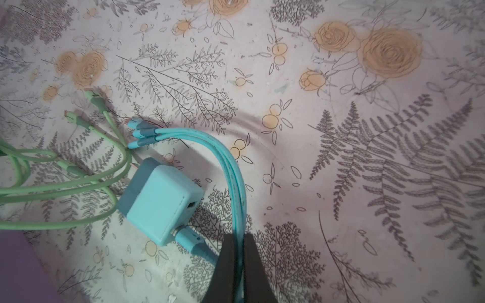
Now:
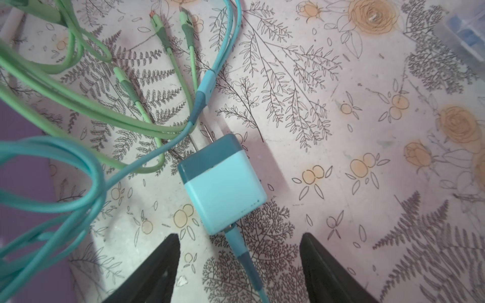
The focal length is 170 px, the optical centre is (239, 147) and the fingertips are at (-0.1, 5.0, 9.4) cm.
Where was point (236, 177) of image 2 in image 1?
[160, 189]
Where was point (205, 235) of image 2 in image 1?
[174, 250]
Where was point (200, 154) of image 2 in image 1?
[128, 188]
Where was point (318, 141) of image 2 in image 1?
[229, 120]
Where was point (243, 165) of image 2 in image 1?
[162, 176]
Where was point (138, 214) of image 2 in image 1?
[119, 264]
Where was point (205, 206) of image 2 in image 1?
[146, 226]
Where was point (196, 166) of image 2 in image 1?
[129, 198]
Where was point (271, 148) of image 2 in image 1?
[197, 149]
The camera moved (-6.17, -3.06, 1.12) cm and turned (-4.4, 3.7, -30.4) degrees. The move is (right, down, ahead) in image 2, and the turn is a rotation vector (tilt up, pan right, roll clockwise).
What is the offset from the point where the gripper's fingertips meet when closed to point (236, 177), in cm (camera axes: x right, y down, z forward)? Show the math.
In image 1: (160, 189)
Lens distortion: small
Corrected for the turn = (160, 189) rotated by (4.4, -3.7, 30.4) degrees = (140, 128)
Parallax in x = 140 - 236 = -96 px
Pixels from centre = 140 - 239 = -99 px
Depth = (focal length * move right - pixels from centre * move ahead) / parallax = (170 * (-6.17) - (-99) * 1.12) / (-96) = (-1048.9 - (-110.88)) / (-96) = -938.02 / (-96) = 9.8 cm
Right of the camera = (x - centre x) * depth / focal length = (236 - 239) * 9.8 / 170 = -0.2 cm
Down from the camera = (y - centre y) * depth / focal length = (177 - 147) * 9.8 / 170 = 1.7 cm
From the fingertips = (right, down, depth) - fingertips = (-0.2, 1.7, 9.8) - (-0.1, 5.0, 9.4) = (-0.1, -3.3, 0.4) cm
Would closing now pinch that exact spot? no
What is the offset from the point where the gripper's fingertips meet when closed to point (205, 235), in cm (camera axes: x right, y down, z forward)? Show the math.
In image 1: (174, 250)
Lens distortion: small
Corrected for the turn = (174, 250) rotated by (4.4, -3.7, 30.4) degrees = (123, 188)
Parallax in x = 123 - 205 = -82 px
Pixels from centre = 123 - 239 = -116 px
Depth = (focal length * move right - pixels from centre * move ahead) / parallax = (170 * (-6.17) - (-116) * 1.12) / (-82) = (-1048.9 - (-129.92)) / (-82) = -918.98 / (-82) = 11.2 cm
Right of the camera: about -2.3 cm
Down from the camera: about 5.4 cm
From the fingertips = (right, down, depth) - fingertips = (-2.3, 5.4, 11.2) - (-0.1, 5.0, 9.4) = (-2.2, 0.4, 1.8) cm
Would closing now pinch that exact spot? maybe
